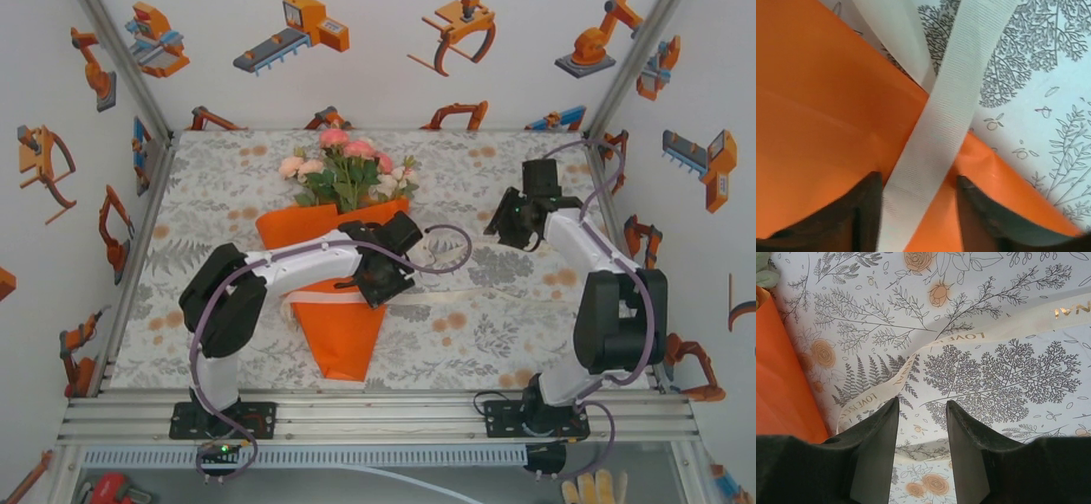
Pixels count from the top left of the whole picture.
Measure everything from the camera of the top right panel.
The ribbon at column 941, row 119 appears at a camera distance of 5.5 in.
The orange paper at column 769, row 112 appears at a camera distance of 5.4 in.
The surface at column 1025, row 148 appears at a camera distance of 6.9 in.
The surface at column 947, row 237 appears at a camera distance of 6.4 in.
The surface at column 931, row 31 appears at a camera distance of 5.6 in.
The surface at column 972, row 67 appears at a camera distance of 5.7 in.
